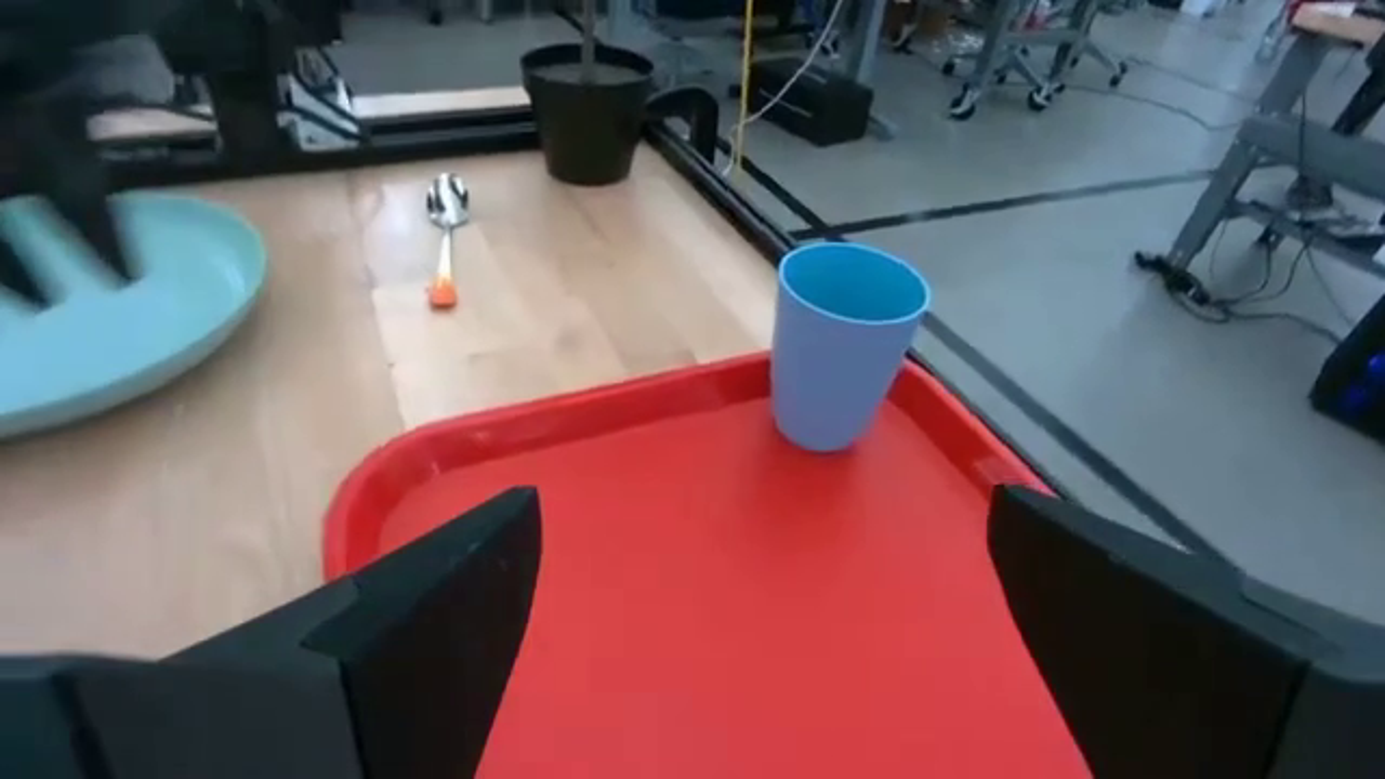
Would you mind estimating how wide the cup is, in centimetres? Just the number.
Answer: 7
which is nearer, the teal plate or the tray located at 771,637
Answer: tray
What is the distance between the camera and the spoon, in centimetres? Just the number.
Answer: 57
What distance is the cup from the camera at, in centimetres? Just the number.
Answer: 39
